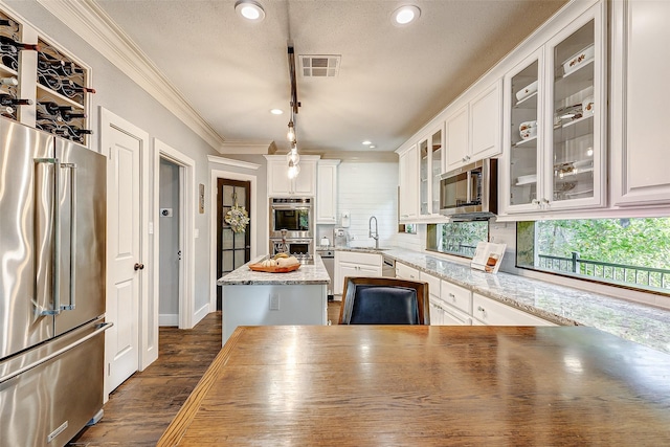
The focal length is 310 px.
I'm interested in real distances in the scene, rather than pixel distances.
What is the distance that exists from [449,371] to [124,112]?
2788mm

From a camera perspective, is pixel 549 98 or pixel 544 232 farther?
pixel 544 232

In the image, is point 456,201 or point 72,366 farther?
point 456,201

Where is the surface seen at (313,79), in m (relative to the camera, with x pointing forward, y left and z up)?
(2.77, 0.19, 1.28)

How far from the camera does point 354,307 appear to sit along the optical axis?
1.51 meters

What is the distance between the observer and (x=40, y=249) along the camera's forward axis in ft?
4.78

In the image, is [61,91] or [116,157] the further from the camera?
[116,157]

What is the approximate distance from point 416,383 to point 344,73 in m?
2.58

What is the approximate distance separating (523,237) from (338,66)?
202cm

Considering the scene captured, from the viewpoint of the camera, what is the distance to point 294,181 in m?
5.08

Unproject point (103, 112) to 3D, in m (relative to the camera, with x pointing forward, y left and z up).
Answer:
(2.12, 1.58, 0.75)

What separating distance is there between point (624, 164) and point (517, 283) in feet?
3.33

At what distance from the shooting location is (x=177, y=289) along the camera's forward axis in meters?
3.90

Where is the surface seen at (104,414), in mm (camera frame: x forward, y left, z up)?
(2105, 1560, -1288)

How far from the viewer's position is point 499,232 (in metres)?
2.76

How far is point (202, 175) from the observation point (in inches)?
165

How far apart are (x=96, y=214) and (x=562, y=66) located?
2.90 m

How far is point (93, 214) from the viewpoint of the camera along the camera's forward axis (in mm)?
1851

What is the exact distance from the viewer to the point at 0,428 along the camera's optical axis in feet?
4.22

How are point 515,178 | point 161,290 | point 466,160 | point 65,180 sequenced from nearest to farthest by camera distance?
1. point 65,180
2. point 515,178
3. point 466,160
4. point 161,290

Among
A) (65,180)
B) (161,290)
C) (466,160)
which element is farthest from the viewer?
(161,290)

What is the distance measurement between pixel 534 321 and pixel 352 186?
4202mm

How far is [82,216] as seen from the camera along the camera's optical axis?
5.73 feet
